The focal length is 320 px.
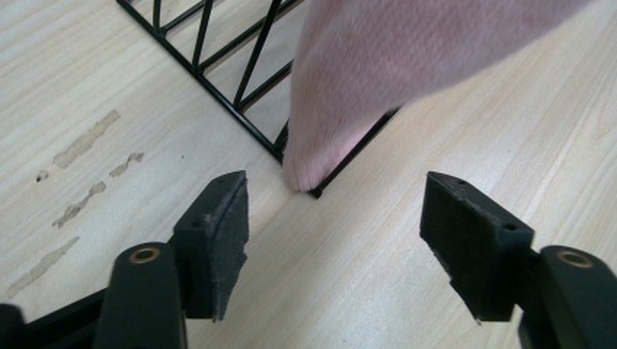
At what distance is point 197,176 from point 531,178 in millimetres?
196

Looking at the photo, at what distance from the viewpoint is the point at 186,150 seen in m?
0.167

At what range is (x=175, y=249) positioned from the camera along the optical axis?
0.070m

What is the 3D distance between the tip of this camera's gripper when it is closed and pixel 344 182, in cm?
6.3

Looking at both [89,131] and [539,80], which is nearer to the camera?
[89,131]

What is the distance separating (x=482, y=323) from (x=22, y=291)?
22.4cm

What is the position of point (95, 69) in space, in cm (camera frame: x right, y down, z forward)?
(-11.6, -5.7, 17.1)

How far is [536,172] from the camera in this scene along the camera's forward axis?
0.192m

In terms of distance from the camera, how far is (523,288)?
6.9 cm

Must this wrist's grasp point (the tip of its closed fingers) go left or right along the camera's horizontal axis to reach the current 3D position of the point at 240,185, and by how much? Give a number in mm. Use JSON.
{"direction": "left", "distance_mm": 30}

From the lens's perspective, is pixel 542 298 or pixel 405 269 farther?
pixel 405 269

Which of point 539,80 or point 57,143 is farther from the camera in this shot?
point 539,80

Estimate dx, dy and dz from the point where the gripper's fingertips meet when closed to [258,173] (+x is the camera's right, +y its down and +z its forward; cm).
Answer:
(-3.7, -0.7, 5.7)

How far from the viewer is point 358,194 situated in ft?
0.571

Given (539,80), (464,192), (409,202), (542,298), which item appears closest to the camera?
(542,298)

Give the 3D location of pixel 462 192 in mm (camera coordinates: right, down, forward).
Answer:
(42, 5, 86)

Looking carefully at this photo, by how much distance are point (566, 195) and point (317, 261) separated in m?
0.159

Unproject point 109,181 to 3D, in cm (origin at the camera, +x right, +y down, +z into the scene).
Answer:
(-10.0, 0.4, 15.8)

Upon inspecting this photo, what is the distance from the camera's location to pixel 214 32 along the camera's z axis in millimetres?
186

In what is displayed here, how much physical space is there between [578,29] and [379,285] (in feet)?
0.767

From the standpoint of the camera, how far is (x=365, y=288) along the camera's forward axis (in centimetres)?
16.2

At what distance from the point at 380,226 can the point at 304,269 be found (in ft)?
0.154

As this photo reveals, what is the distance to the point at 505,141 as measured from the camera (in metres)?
0.194

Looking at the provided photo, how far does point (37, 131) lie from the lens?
0.159m

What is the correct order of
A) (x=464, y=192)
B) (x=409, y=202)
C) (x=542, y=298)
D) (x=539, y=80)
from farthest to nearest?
(x=539, y=80) > (x=409, y=202) > (x=464, y=192) > (x=542, y=298)

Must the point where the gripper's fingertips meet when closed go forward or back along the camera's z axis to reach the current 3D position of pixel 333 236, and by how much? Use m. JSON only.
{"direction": "forward", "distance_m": 0.054}

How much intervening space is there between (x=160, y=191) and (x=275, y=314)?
0.085 m
